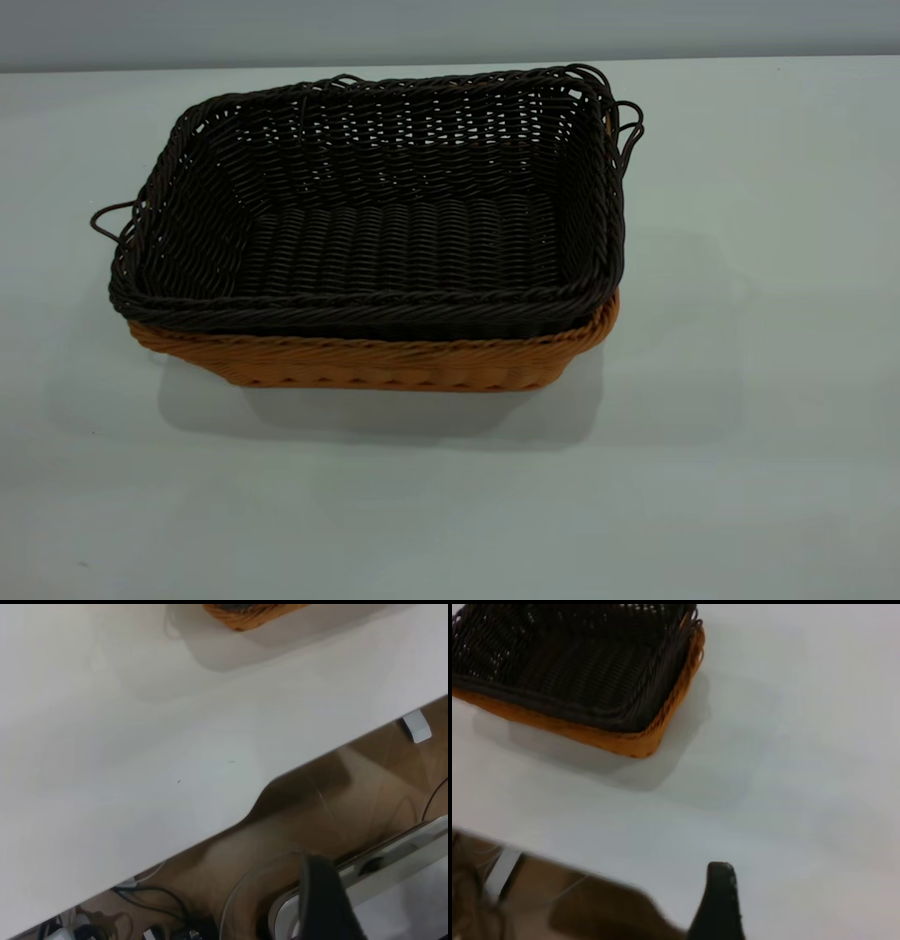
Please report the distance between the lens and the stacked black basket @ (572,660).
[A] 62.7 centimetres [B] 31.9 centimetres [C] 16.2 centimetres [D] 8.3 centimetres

A

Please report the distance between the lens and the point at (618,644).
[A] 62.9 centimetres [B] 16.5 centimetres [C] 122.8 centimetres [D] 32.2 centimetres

A

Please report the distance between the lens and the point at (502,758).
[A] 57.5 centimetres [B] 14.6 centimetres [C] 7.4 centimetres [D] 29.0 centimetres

A

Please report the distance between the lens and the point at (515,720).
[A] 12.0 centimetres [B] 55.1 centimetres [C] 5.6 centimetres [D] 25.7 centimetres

B

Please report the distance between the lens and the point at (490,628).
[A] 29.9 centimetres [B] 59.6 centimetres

B

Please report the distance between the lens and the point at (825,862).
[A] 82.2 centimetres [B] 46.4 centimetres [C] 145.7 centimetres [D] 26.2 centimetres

B

